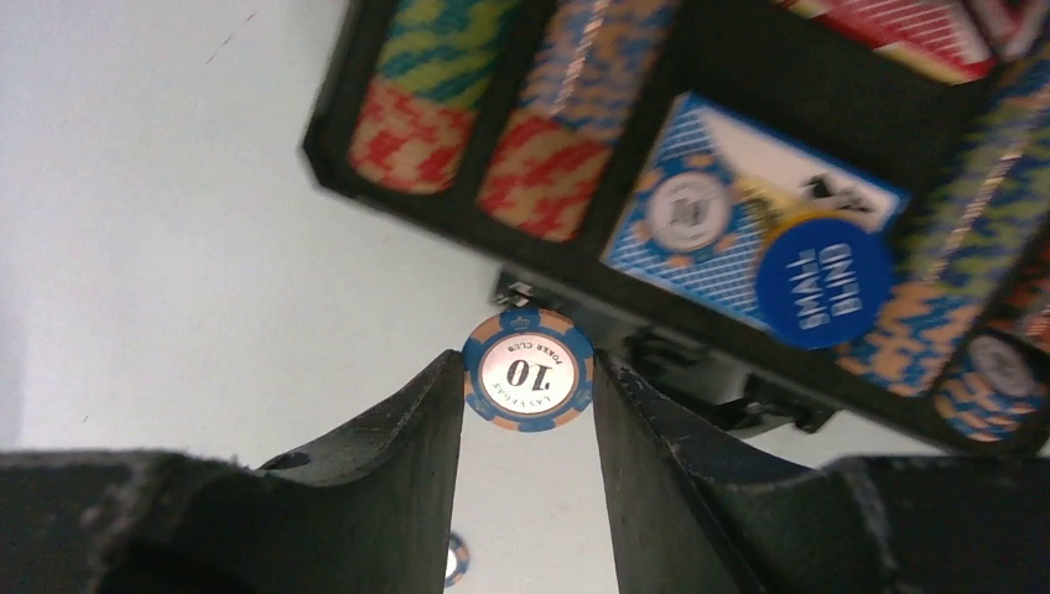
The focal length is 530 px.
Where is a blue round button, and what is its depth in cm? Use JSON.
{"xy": [821, 277], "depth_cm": 19.1}
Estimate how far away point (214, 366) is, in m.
0.281
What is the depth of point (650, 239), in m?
0.194
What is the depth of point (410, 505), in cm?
7.9
